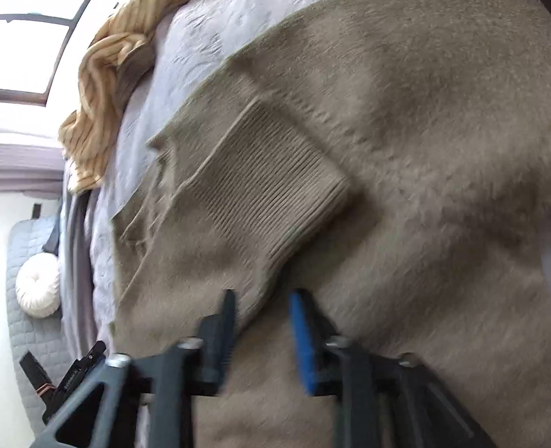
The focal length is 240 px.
The z-distance from the camera to the surface at x=92, y=322 is 47 centimetres.
The camera is separated from the surface at x=185, y=89 by 17 centimetres.
From where the picture was taken, the surface at x=92, y=148 is about 35 centimetres away.
Of the surface at x=95, y=229 and the surface at x=177, y=37, the one with the larger depth is the surface at x=95, y=229.
In this image, the depth of the surface at x=96, y=112 is roughly 31 centimetres.
The surface at x=113, y=144 lies at roughly 35 centimetres from the camera.
